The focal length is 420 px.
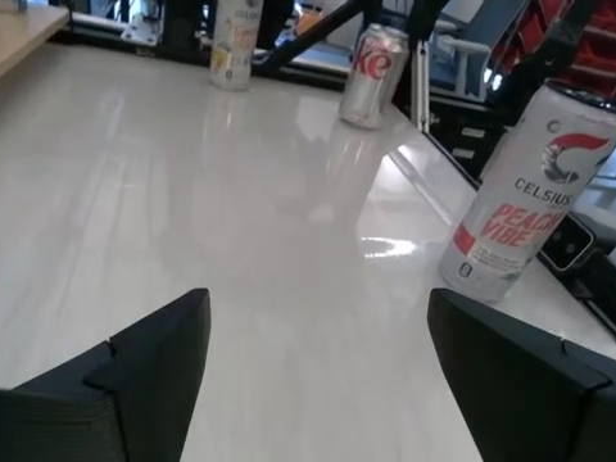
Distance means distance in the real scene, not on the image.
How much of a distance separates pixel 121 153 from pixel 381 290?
259mm

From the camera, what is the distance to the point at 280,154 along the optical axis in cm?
45.6

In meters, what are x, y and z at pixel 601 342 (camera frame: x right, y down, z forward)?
(0.226, 0.086, 0.332)

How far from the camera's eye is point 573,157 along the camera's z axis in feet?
0.843

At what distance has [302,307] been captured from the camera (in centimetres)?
28.0

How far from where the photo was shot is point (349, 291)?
306 millimetres

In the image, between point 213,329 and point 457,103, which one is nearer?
point 213,329

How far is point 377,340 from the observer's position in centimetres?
27.4

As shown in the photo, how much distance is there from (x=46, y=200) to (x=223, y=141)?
7.85 inches

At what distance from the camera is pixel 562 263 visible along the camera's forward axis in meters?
0.389

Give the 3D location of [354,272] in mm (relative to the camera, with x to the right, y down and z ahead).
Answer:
(36, 32, 326)

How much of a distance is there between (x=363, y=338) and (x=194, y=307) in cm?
19.9

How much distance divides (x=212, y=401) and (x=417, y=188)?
348 mm

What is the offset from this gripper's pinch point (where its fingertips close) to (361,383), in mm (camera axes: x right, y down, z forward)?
(28, 68, 134)

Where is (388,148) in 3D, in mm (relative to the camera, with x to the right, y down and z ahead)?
(103, -108, 551)

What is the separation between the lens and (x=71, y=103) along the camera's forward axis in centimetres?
41.9

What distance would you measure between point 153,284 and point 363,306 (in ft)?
0.475

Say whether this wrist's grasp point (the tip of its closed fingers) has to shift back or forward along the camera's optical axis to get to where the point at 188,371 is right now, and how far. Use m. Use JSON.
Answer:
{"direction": "back", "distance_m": 0.025}

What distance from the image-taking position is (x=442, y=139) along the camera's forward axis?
75.6 centimetres

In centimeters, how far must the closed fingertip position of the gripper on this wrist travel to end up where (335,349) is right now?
15.8

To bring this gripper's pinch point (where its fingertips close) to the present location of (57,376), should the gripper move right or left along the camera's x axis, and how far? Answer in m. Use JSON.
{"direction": "left", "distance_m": 0.041}

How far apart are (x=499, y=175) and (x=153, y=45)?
0.526 m

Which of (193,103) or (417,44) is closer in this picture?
(193,103)

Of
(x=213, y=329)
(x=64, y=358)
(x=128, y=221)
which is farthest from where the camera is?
(x=128, y=221)

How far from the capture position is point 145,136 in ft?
1.335

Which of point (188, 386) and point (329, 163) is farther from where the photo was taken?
point (329, 163)

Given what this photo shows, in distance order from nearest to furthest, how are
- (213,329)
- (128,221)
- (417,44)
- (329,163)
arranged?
(213,329), (128,221), (329,163), (417,44)
